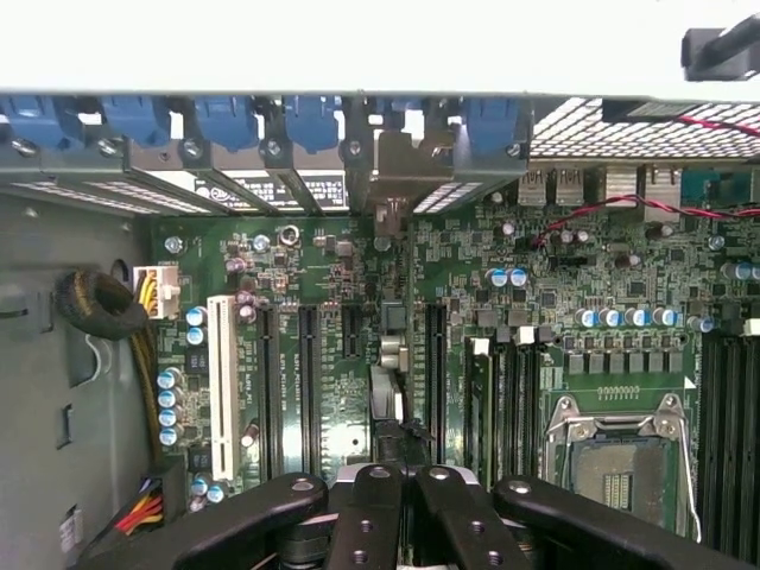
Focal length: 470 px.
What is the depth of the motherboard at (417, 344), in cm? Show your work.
Physical size ≈ 27.4 cm
Endpoints: (159, 330), (702, 360)
Size in the image = √((702 - 159)² + (360 - 330)²) = 544 px
Depth = focal length · physical size / size in the image = 470 · 27.4 / 544 = 23.7 cm
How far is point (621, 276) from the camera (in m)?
0.23
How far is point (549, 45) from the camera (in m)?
0.08
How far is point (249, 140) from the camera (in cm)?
11.1
